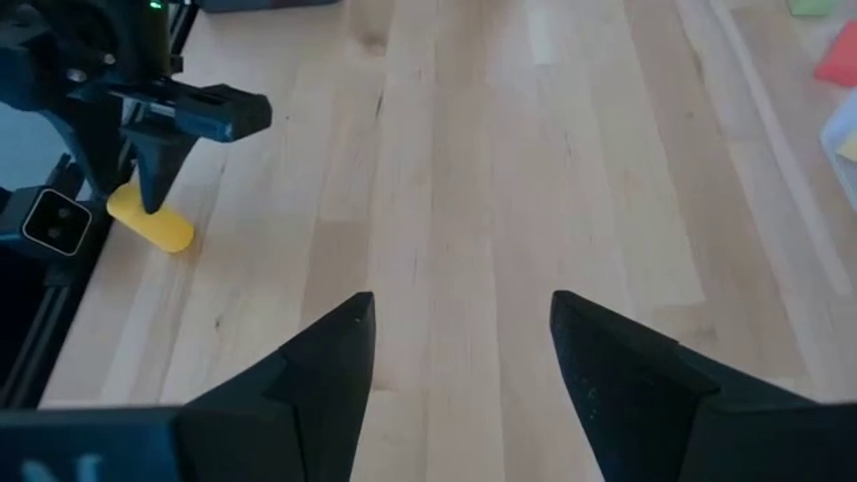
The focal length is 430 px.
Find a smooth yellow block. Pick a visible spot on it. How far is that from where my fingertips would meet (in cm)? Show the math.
Where the fingertips would meet: pixel (471, 313), depth: about 10.9 cm
Smooth yellow block: pixel (165, 228), depth: about 33.9 cm
Ahead = object depth - fingertip depth = 33.9 - 10.9 = 23.0 cm
Right of the fingertips: about -22.0 cm
Down from the fingertips: about -2.8 cm
Distance = sqrt(ahead^2 + right^2 + down^2) = sqrt(23.0^2 + (-22.0)^2 + (-2.8)^2) = 32.0 cm
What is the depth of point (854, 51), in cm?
35.9
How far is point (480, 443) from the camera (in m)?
0.27
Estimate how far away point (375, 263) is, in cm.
33.2
